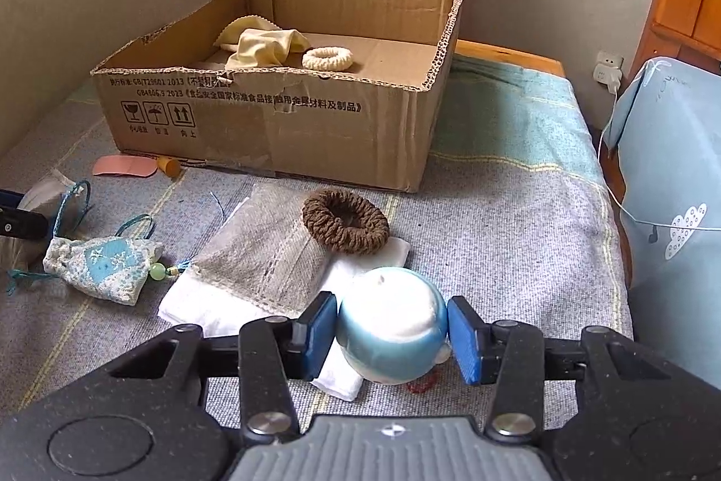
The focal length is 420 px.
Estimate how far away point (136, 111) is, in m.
0.256
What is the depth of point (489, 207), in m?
0.261
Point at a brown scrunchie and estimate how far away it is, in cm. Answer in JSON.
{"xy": [358, 230], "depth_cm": 21.7}
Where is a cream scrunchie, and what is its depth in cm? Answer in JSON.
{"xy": [324, 57], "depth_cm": 37.1}
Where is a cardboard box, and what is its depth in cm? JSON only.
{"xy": [361, 125], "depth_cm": 23.3}
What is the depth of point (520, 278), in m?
0.225
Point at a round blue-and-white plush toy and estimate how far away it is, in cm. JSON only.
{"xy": [393, 313], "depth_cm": 12.9}
